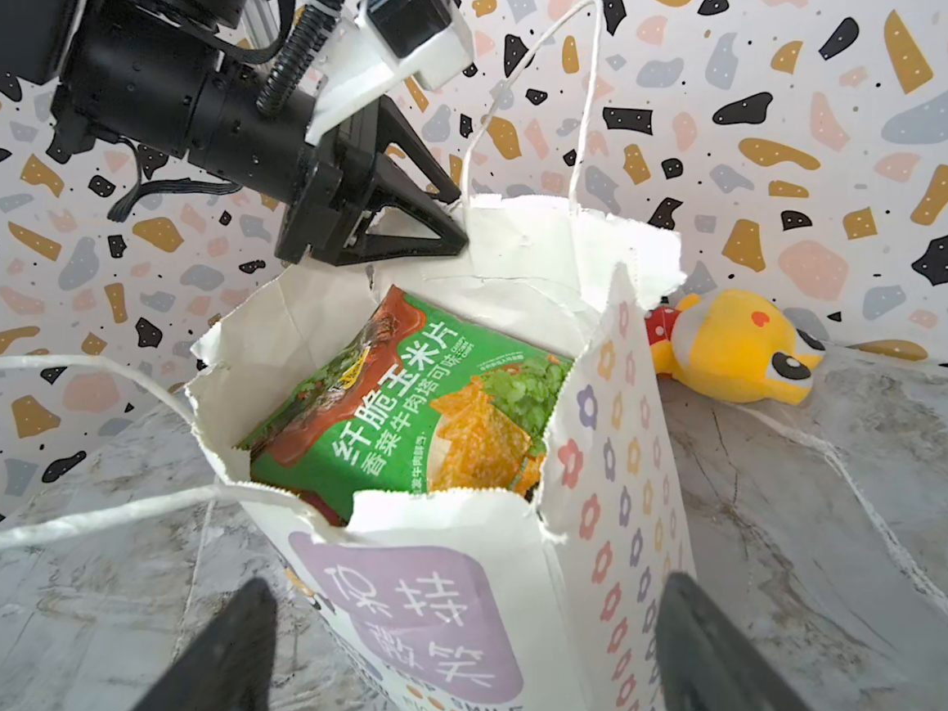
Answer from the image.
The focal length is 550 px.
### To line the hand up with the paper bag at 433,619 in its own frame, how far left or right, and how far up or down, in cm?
Left: 0.9 cm, then down: 6.4 cm

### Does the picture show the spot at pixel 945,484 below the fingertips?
No

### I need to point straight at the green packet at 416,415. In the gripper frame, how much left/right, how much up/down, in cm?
Left: 2.1 cm, then down: 7.0 cm

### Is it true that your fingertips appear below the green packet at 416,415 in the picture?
Yes

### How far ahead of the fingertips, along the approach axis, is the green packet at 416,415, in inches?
5.3 in

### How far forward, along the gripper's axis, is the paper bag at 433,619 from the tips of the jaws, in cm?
4.1 cm

